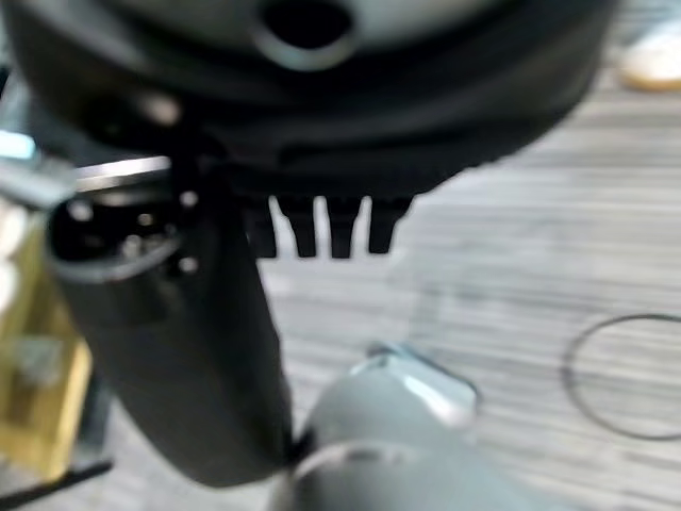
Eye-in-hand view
Looking through the camera, the surface at (415,468) is about eight centimetres away.
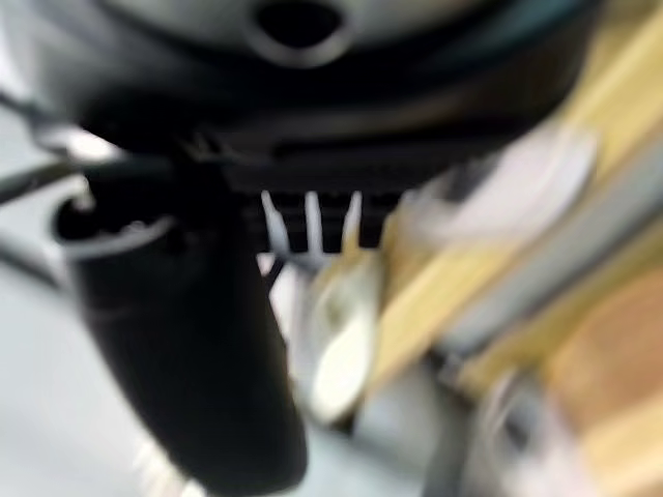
Looking through the camera, the surface at (203,153) is about six centimetres away.
